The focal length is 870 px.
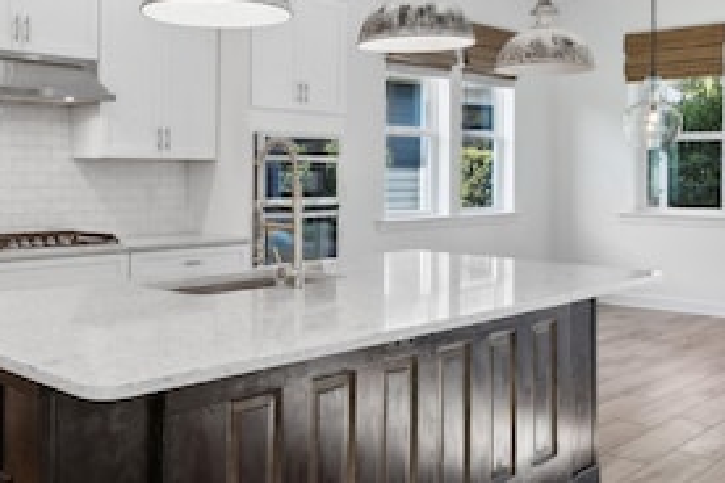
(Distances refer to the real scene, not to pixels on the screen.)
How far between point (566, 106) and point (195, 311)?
274 inches

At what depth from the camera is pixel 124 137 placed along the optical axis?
15.3ft

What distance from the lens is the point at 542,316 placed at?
10.7 feet

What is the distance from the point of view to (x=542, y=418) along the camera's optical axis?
11.0 ft

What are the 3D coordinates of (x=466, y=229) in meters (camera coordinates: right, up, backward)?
(0.89, 0.11, -7.69)

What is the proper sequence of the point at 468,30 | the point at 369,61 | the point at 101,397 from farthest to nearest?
the point at 369,61
the point at 468,30
the point at 101,397

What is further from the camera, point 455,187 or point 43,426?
point 455,187

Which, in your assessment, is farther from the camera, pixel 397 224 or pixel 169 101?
pixel 397 224

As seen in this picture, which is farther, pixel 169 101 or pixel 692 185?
pixel 692 185

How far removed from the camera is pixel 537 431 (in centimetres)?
333

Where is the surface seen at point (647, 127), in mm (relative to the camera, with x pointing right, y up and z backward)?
(2427, 992, -7603)

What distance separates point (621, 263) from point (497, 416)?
5.68 meters

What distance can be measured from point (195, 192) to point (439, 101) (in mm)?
2907

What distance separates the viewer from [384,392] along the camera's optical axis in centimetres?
259

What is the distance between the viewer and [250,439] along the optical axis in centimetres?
220

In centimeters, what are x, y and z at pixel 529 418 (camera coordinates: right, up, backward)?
(60, -64, -327)

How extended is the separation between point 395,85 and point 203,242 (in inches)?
114

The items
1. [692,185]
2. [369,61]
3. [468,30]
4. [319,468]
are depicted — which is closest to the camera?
[319,468]

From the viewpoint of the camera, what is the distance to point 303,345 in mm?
2043

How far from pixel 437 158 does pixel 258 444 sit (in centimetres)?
553

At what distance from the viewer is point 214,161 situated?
5223mm

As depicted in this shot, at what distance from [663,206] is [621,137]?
746 millimetres

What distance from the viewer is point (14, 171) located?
14.8ft
